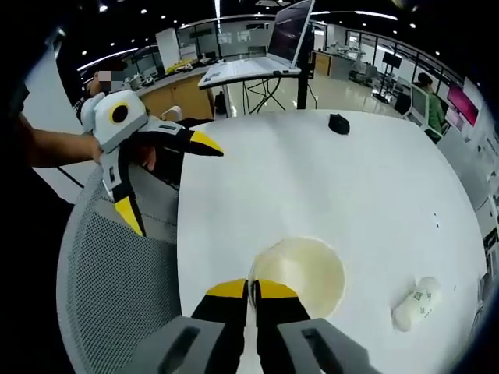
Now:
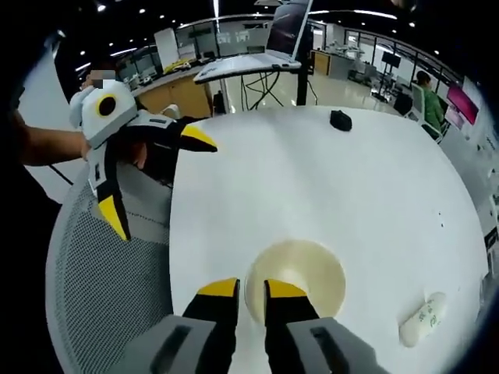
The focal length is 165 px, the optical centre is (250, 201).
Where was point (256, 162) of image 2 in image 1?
[258, 165]
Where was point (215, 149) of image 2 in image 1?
[221, 154]
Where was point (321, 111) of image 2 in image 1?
[321, 114]
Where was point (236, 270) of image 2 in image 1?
[240, 268]
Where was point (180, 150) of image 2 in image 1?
[186, 153]
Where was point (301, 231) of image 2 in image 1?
[300, 230]
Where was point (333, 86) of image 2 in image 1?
[334, 87]
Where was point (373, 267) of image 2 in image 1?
[368, 264]
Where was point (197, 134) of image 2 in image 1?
[204, 139]
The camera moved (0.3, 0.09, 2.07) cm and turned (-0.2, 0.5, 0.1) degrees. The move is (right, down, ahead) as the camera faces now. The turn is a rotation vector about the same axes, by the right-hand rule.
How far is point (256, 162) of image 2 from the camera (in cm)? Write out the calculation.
In image 1: (258, 165)
Lens distortion: small
With the camera's turn undone = (258, 165) rotated by (0.2, -0.5, -0.1) degrees = (256, 164)
Disparity in y = 164 - 162 = 2 px, too small to triangulate
Estimated depth: about 31.5 cm
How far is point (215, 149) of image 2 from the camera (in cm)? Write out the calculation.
In image 1: (221, 154)
Lens distortion: small
With the camera's turn undone = (221, 154) rotated by (0.2, -0.5, -0.1) degrees = (219, 153)
Disparity in x = 219 - 215 = 4 px, too small to triangulate
Estimated depth: about 18.1 cm
